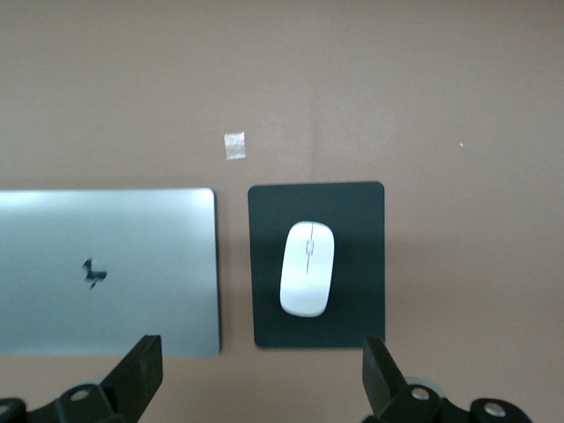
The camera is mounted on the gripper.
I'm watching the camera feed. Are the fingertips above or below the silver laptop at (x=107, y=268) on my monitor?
below
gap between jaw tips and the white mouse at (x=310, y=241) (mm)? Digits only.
241
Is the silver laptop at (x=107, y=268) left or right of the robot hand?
left
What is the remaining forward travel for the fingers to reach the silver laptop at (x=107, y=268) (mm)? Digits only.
257
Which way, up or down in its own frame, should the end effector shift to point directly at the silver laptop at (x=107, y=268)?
down
